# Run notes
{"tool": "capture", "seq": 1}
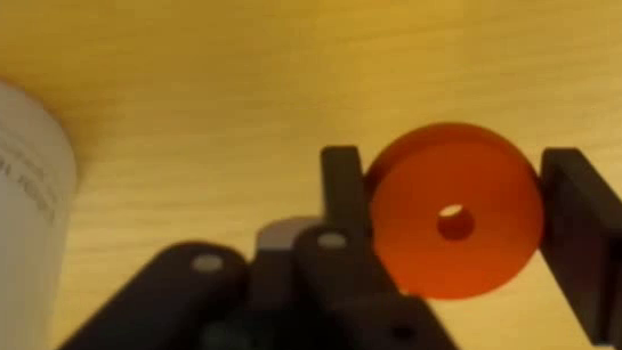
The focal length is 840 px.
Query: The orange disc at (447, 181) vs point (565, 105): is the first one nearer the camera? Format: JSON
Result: {"result": true}
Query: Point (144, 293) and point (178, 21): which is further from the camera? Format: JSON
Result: {"result": "point (178, 21)"}
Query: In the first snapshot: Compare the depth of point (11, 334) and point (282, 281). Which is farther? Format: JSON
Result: {"result": "point (11, 334)"}
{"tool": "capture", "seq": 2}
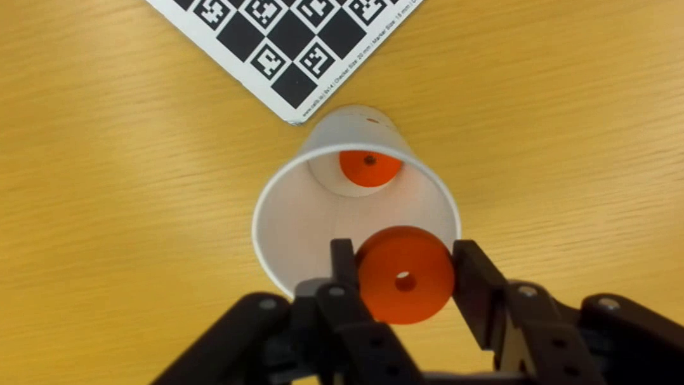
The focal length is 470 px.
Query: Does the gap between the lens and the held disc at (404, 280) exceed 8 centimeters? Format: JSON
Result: {"result": true}
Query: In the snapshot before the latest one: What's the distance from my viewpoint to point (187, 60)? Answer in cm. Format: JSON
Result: {"result_cm": 22.6}
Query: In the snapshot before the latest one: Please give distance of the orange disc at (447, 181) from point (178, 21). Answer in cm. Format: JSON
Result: {"result_cm": 9.4}
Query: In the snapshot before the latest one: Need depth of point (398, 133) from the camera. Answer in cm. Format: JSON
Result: {"result_cm": 24.1}
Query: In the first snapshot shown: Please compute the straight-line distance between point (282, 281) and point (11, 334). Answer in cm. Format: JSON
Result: {"result_cm": 6.3}
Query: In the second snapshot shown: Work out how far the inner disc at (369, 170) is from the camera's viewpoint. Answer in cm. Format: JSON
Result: {"result_cm": 28.7}
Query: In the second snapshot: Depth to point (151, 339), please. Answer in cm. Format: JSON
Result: {"result_cm": 38.0}
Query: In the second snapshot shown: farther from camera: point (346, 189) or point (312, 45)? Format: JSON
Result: {"result": "point (346, 189)"}
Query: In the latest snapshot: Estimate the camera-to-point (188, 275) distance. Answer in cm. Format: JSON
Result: {"result_cm": 34.9}
